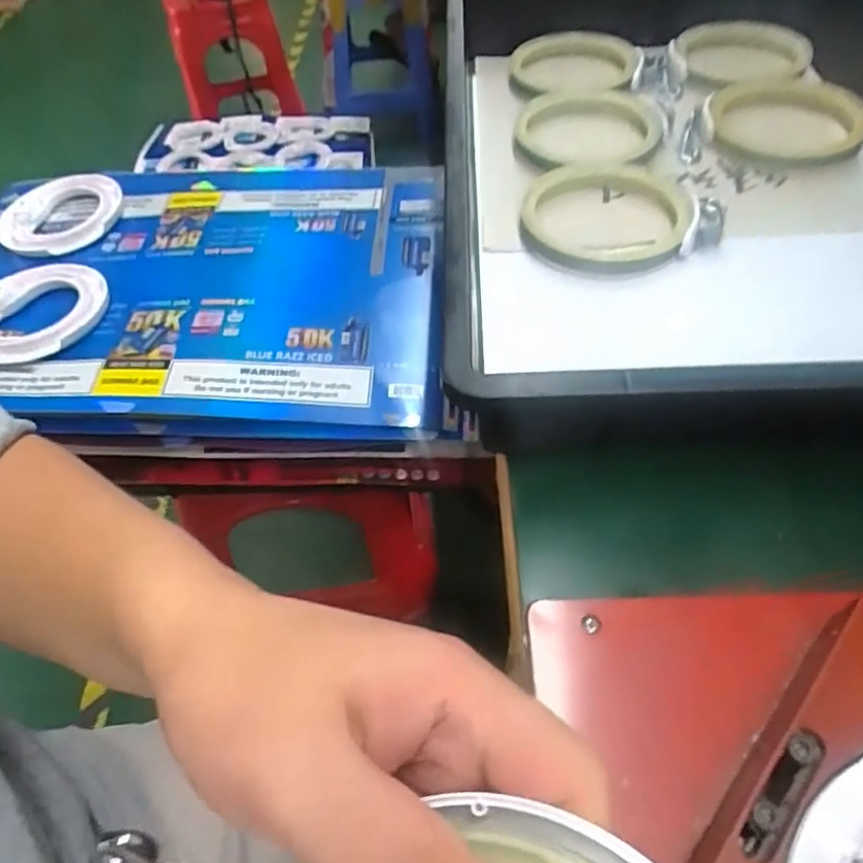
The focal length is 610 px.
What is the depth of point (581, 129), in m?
0.526
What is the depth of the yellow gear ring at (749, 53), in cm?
58.0
